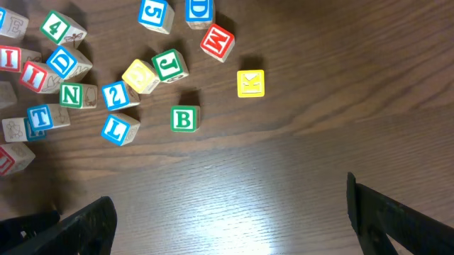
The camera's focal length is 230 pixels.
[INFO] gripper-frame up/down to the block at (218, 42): 5.0 centimetres up.
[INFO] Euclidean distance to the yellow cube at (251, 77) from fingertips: 19.2 centimetres.
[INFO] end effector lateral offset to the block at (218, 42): 0.9 centimetres to the left.
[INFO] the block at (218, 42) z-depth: 26.0 centimetres.
